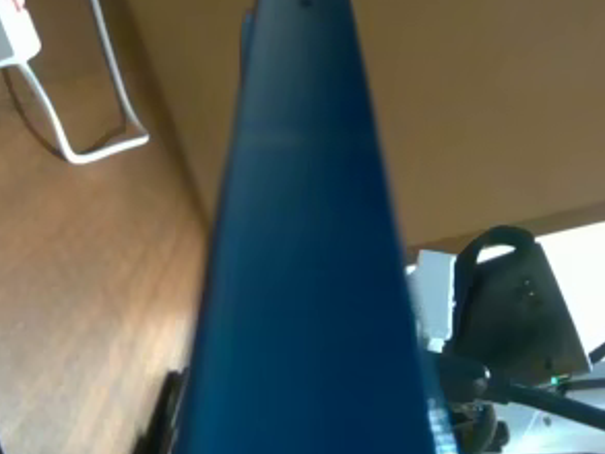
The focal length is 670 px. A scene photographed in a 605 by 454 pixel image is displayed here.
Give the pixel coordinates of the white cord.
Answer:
(104, 52)

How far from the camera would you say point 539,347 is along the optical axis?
0.274m

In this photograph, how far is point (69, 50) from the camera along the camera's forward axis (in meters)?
0.683

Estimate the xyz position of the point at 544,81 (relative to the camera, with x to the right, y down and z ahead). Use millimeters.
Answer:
(340, -205, 930)

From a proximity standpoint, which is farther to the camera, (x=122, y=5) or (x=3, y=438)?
(x=122, y=5)

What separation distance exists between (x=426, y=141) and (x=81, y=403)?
2.037ft

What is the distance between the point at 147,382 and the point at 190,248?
0.882 ft

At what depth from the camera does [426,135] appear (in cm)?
96.7

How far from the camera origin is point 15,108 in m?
0.546

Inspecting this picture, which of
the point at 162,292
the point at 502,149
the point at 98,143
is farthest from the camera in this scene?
the point at 502,149

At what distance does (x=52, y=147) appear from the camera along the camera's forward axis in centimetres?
59.2

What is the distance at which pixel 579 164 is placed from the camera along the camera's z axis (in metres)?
0.969

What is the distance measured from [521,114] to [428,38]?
17.4cm

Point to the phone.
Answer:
(304,279)

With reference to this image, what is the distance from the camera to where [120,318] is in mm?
640

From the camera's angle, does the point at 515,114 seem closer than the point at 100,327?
No

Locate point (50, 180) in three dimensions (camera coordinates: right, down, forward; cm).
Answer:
(-21.5, -4.0, 57.3)

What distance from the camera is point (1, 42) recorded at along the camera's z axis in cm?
51.9

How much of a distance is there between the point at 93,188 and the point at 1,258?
0.191m
